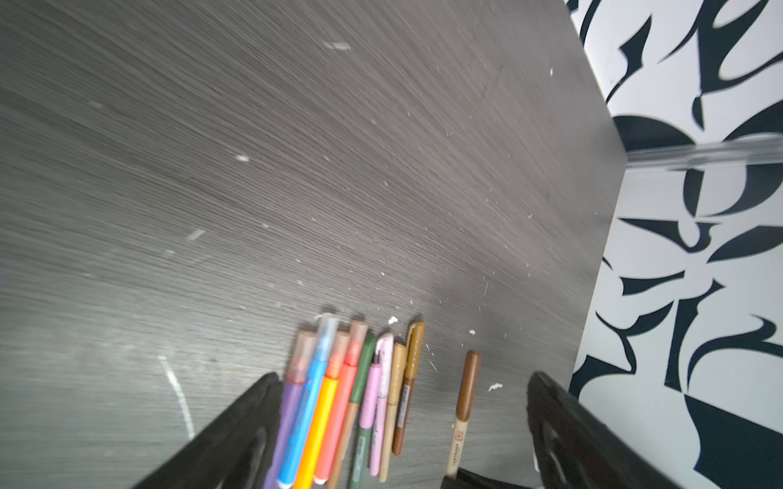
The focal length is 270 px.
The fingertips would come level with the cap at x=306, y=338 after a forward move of 10 cm.
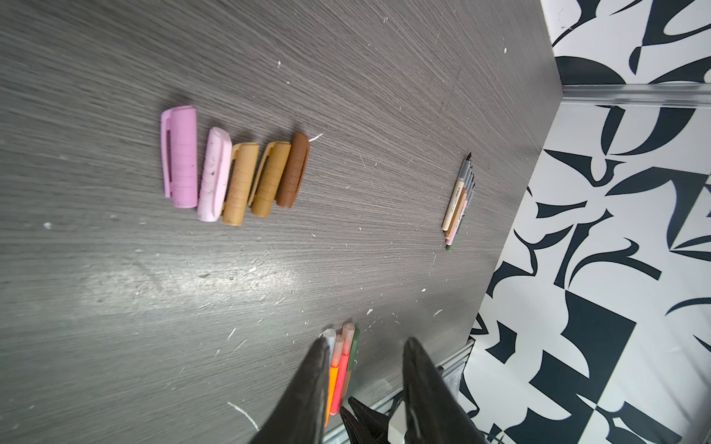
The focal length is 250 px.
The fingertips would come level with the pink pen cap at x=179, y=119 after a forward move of 9 cm.
